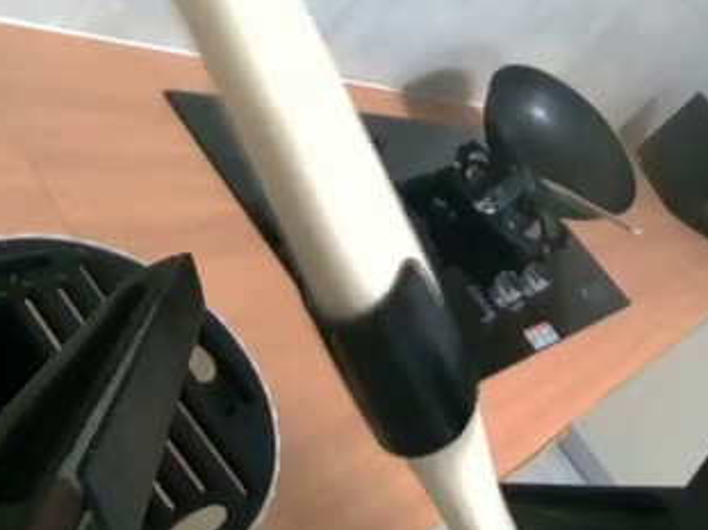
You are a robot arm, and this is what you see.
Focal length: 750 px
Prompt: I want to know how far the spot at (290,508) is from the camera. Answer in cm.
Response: 53.5 cm

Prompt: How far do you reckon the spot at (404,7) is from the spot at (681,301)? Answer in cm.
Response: 79.3 cm

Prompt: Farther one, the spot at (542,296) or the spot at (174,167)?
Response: the spot at (542,296)

